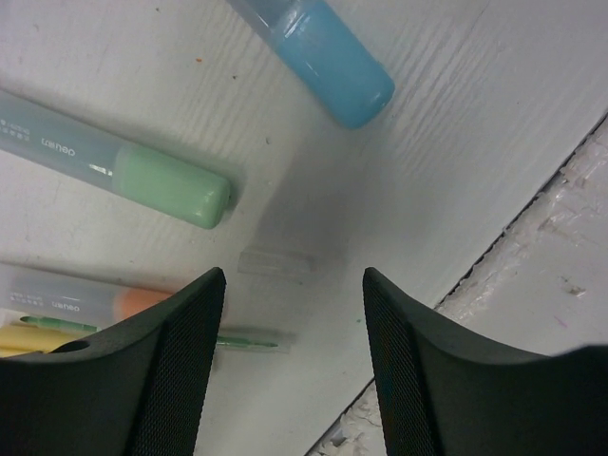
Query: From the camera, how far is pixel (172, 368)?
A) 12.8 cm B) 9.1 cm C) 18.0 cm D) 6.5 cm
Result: B)
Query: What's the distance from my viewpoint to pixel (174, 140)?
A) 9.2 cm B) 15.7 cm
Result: B)
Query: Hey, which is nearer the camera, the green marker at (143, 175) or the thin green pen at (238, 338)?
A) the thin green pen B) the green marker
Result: B)
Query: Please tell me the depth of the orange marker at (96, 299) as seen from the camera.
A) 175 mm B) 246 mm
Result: A)
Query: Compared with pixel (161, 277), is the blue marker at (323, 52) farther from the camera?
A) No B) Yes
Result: A)
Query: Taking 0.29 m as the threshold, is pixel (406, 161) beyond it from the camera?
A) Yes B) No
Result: B)
